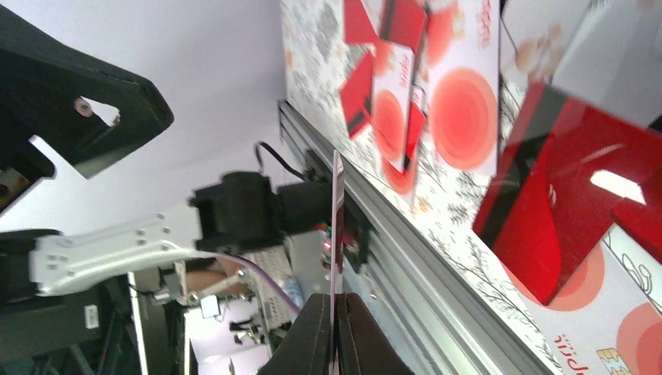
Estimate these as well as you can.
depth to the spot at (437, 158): 20.7 cm.
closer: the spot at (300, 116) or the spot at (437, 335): The spot at (437, 335).
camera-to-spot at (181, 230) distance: 34.7 cm.
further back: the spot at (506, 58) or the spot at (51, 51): The spot at (506, 58).
